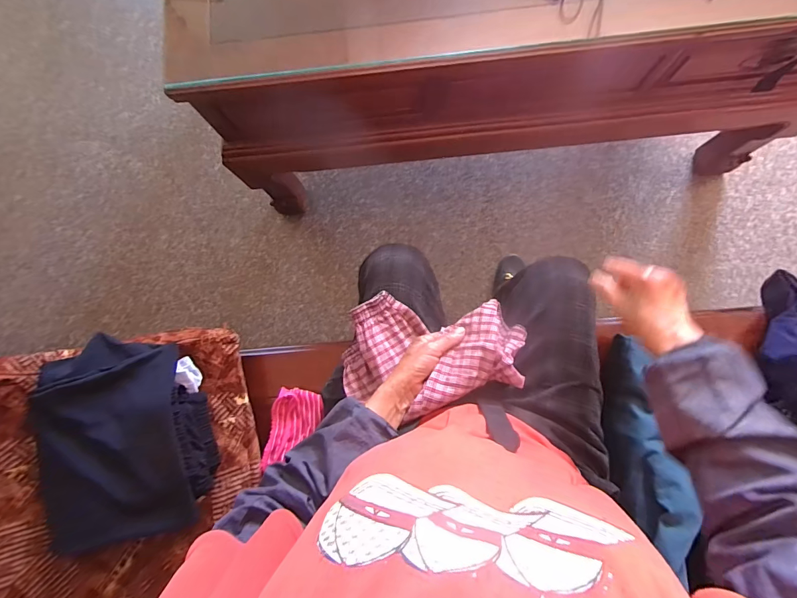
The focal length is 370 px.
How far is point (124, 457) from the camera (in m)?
0.509
